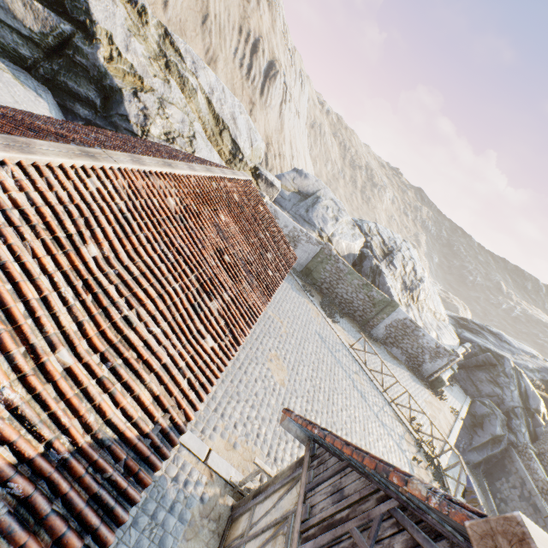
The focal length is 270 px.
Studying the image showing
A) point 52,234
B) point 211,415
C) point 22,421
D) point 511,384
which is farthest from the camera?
point 511,384

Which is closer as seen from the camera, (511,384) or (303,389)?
(303,389)

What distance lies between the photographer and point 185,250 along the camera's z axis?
5684 millimetres

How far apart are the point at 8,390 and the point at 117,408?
1.09m

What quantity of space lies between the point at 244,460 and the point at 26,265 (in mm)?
6933

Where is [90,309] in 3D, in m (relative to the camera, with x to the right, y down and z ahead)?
(-2.31, 0.45, 3.45)

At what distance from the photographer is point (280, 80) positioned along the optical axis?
133ft

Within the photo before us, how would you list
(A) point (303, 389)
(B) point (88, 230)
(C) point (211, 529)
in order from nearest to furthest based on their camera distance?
(B) point (88, 230) < (C) point (211, 529) < (A) point (303, 389)

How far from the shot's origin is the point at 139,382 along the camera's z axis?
360 cm

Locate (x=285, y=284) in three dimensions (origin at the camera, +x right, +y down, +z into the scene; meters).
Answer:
(0.76, 0.70, 17.91)

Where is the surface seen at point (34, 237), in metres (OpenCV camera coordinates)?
(-2.89, -0.44, 3.31)

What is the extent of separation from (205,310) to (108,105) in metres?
12.1

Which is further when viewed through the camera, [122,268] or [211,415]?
[211,415]

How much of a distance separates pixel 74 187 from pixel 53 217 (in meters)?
0.74

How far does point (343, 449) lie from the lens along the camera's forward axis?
10.3 feet

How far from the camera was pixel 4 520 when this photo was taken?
2.12 metres

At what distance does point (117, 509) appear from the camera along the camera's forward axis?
107 inches

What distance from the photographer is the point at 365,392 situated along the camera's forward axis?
14.0 meters

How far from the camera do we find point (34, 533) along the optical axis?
225cm

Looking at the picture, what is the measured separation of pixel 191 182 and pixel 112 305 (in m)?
4.60

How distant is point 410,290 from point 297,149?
1294 inches

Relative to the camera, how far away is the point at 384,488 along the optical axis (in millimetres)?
3070

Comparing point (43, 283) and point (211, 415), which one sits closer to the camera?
point (43, 283)
